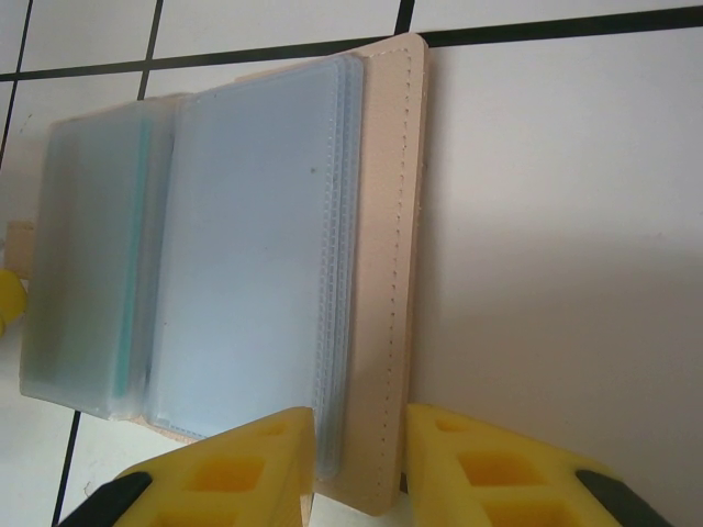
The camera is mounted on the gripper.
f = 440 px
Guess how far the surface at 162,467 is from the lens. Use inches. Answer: Depth: 2.6 inches.
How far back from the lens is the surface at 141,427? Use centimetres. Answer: It's about 13.8 centimetres away.
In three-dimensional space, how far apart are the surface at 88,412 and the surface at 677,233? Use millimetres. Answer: Best guess: 161 millimetres.
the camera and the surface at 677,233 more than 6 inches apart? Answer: no
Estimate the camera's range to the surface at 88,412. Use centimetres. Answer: That's 13.5 centimetres.
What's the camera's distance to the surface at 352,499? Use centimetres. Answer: I'd estimate 9.5 centimetres.
